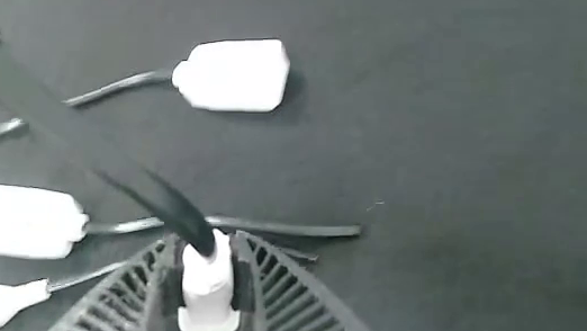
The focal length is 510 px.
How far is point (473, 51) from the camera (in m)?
0.251
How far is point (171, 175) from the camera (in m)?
0.254
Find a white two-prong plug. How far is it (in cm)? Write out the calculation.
Location: (206, 298)
Opposite edges: (182, 283), (234, 283)
Span in pixels = 234 - 182 = 52 px
Actual span ≈ 1.2 cm
Depth = focal length · actual span / span in pixels = 510 · 1.2 / 52 = 11.8 cm
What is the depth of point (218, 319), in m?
0.123
